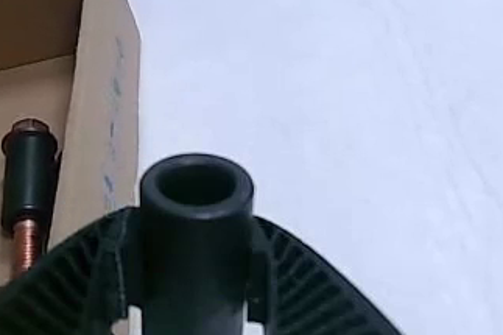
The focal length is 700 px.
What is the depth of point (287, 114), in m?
0.250
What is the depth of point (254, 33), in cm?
28.0
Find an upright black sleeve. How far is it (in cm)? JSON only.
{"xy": [198, 271], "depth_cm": 12.0}
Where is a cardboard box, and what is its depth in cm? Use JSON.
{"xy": [102, 83], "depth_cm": 23.1}
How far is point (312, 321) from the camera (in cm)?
10.1
